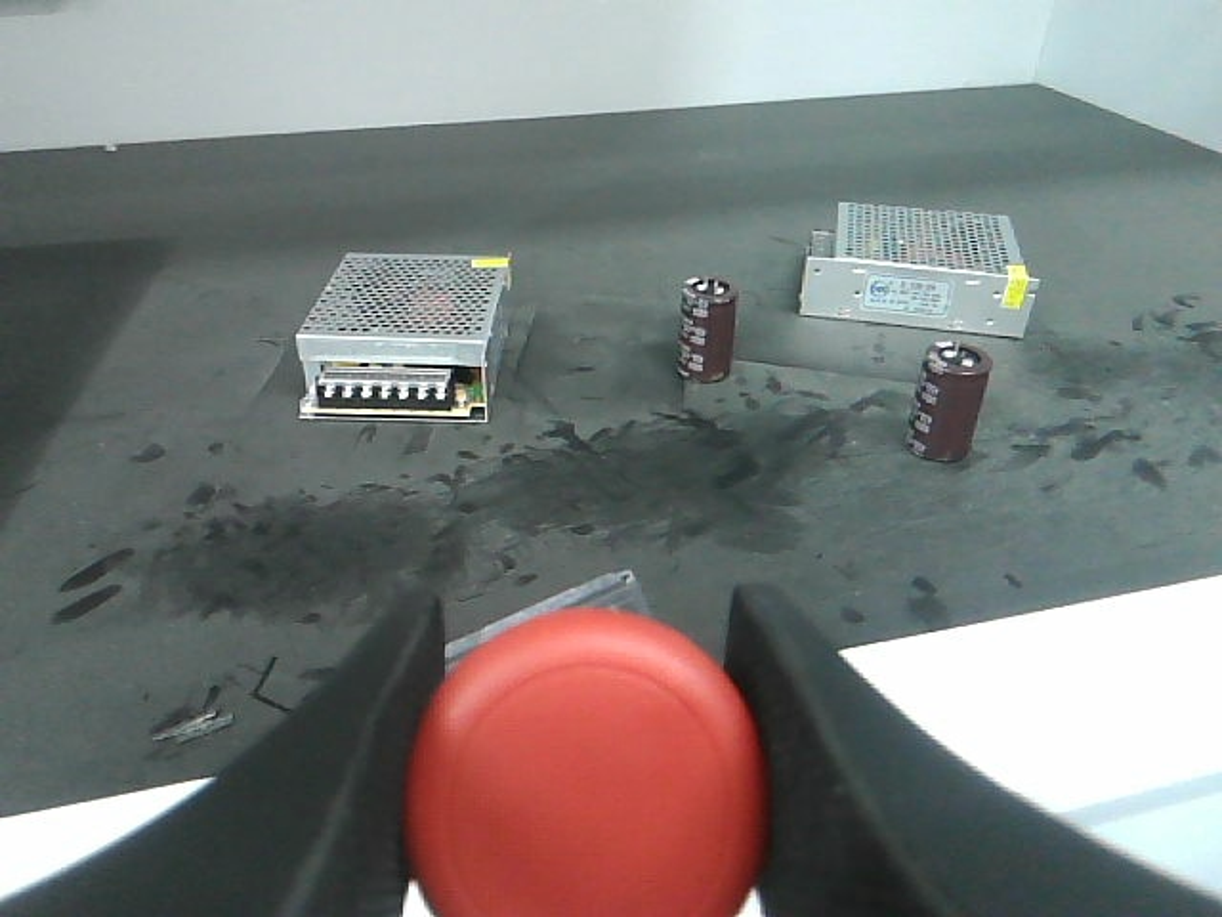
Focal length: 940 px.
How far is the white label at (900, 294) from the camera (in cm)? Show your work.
Physical size ≈ 4.9 cm
Edges: (863, 291), (949, 300)
Size in pixels = sqrt((949 - 863)^2 + (300 - 291)^2) = 86 px
Distance = focal length * physical size / size in pixels = 940 * 4.9 / 86 = 53.6 cm
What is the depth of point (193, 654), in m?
0.351
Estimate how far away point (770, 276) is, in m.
0.637
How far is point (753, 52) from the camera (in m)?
0.978
